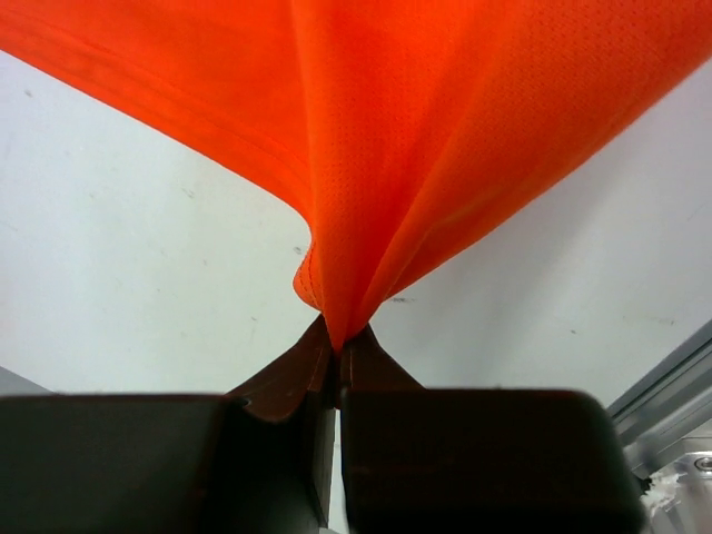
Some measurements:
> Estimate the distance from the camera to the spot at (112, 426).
3.2 cm
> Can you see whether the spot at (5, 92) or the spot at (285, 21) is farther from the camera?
The spot at (5, 92)
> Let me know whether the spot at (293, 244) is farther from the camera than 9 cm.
Yes
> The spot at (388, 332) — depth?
22.1 cm
